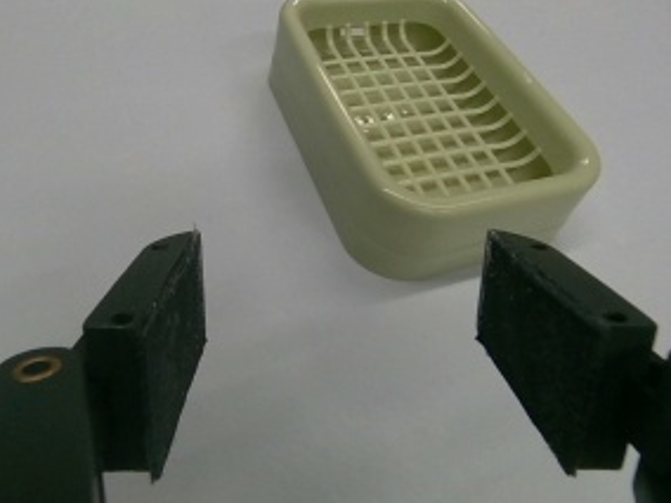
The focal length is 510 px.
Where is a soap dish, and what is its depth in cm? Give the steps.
Pixel: (447, 154)
Endpoints: (311, 170), (525, 70)
Size in the image = √((525 − 311)² + (170 − 70)²) = 236 px
Real size ≈ 9.1 cm
Depth = focal length × real size ÷ size in the image = 510 × 9.1 ÷ 236 = 19.7 cm
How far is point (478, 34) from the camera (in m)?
0.210
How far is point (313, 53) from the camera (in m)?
0.186
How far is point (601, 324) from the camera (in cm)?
6.8
